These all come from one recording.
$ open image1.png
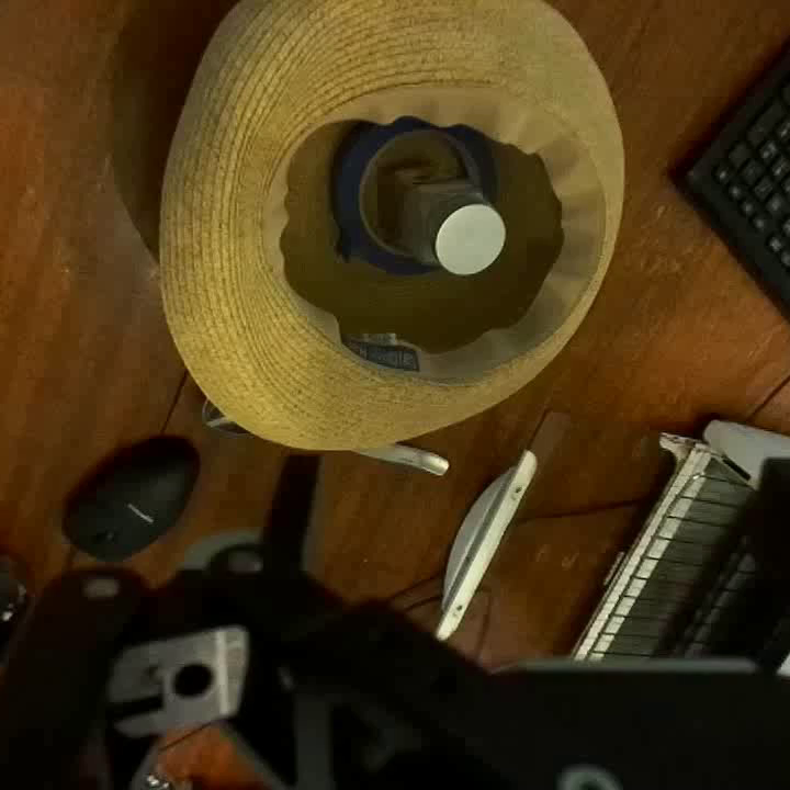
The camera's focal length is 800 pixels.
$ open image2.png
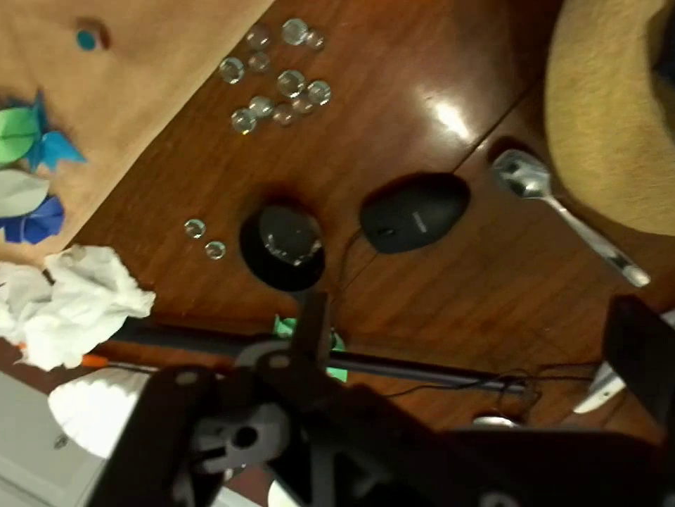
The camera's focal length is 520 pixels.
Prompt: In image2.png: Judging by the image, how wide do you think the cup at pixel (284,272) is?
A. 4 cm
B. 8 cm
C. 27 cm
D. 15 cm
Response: B. 8 cm

